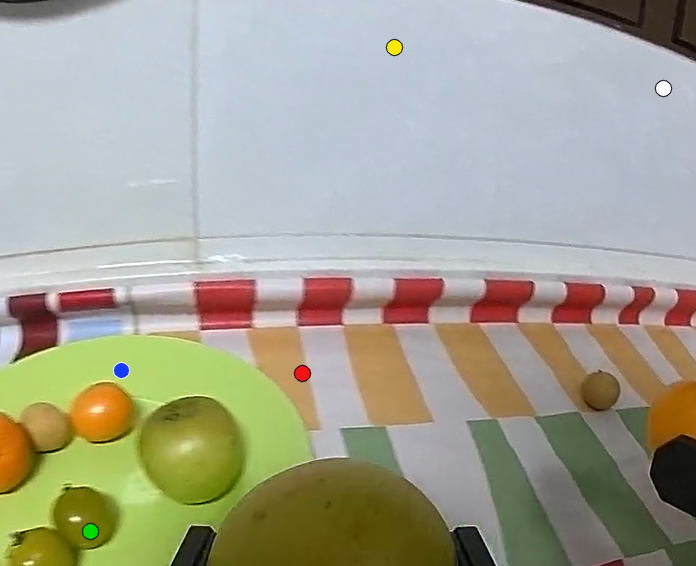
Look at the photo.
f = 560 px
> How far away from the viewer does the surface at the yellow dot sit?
34.8 centimeters.
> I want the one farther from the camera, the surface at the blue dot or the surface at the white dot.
The surface at the white dot.
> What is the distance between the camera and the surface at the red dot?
35.4 centimeters.
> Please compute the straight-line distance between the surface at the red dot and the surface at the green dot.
17.6 centimeters.
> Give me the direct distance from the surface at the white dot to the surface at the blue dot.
46.4 centimeters.
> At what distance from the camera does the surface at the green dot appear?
20.7 centimeters.
